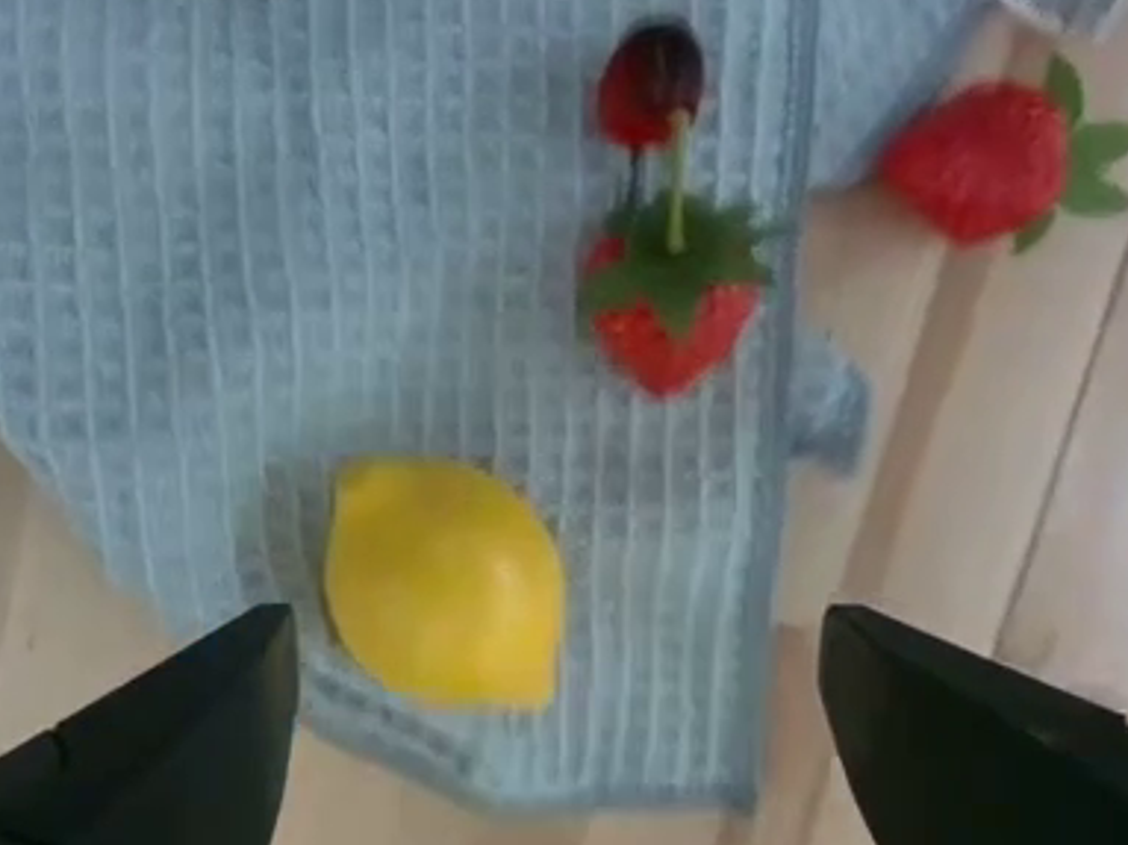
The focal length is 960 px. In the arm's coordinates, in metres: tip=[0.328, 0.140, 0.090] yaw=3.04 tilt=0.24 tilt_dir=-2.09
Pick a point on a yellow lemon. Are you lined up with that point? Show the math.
Yellow lemon: pixel (446, 578)
Going straight down, the gripper lands at: (520, 539)
Gap right in the image ≈ -0.013 m
Gap up in the image ≈ -0.006 m
Image right, in the arm's axes = (cos(yaw), sin(yaw)) = (cos(3.04), sin(3.04)) = (-0.995, 0.101)
Image up, in the arm's axes = (-sin(yaw), cos(yaw)) = (-0.101, -0.995)
Move = gap right · image right + gap up · image up = -0.013 · (-0.995, 0.101) + (-0.006) · (-0.101, -0.995) = (0.014, 0.005) m
Target = tip + move = (0.328, 0.140) + (0.014, 0.005) = (0.342, 0.145) m
Length of the move = √(0.014² + 0.005²) = 0.015 m
Lined up (within 0.02 m)? 0.015 < 0.02, so yes
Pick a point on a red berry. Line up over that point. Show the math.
Red berry: pixel (976, 163)
Going straight down, the gripper lands at: (520, 539)
Gap right in the image ≈ 0.089 m
Gap up in the image ≈ 0.069 m
Image right, in the arm's axes = (cos(yaw), sin(yaw)) = (cos(3.04), sin(3.04)) = (-0.995, 0.101)
Image up, in the arm's axes = (-sin(yaw), cos(yaw)) = (-0.101, -0.995)
Move = gap right · image right + gap up · image up = 0.089 · (-0.995, 0.101) + 0.069 · (-0.101, -0.995) = (-0.096, -0.060) m
Target = tip + move = (0.328, 0.140) + (-0.096, -0.060) = (0.232, 0.080) m
Length of the move = √((-0.096)² + (-0.060)²) = 0.113 m
Lined up already (within 0.02 m)? 0.113 ≥ 0.02, so no
